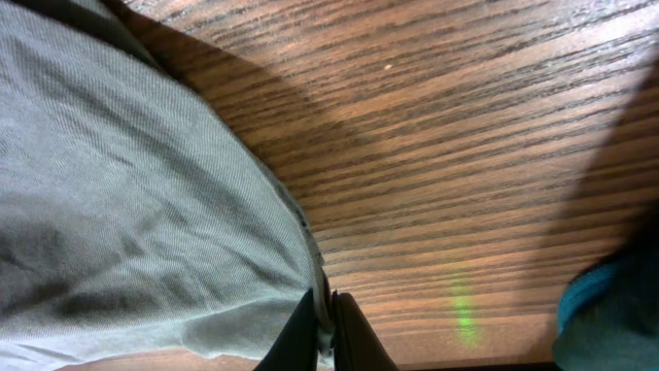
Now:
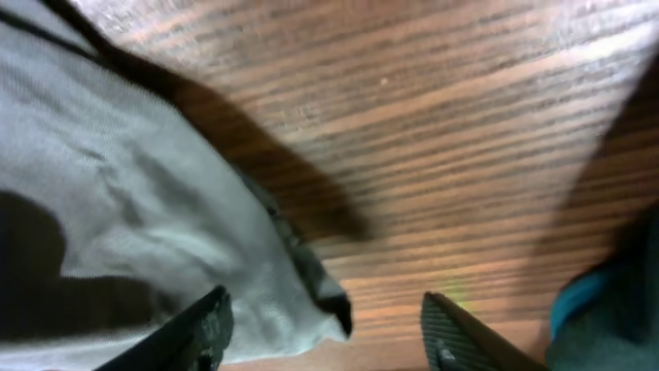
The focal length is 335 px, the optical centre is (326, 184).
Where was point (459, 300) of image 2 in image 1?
[463, 294]
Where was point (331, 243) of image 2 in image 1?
[334, 236]
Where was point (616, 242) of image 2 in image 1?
[627, 233]
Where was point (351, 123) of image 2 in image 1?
[354, 110]
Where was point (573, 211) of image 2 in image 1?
[583, 201]
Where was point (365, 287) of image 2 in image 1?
[369, 280]
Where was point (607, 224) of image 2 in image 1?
[617, 214]
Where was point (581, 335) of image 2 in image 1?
[590, 328]
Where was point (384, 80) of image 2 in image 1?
[388, 65]
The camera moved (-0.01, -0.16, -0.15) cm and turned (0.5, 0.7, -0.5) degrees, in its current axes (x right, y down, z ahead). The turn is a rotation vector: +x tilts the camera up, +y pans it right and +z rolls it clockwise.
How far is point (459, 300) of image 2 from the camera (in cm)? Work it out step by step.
Match in image 1: (463, 294)
Lens distortion: small
Without the rotation = (463, 294) rotated by (-0.5, -0.7, 0.5) degrees = (458, 298)
Disparity in y = 298 - 300 = -2 px, too small to triangulate
Depth by eye ≈ 13.6 cm
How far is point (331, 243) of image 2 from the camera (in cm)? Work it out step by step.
Match in image 1: (334, 236)
Lens distortion: small
Without the rotation = (334, 236) rotated by (-0.5, -0.7, 0.5) degrees = (329, 239)
Disparity in y = 239 - 243 = -4 px, too small to triangulate
Depth by eye ≈ 10.7 cm
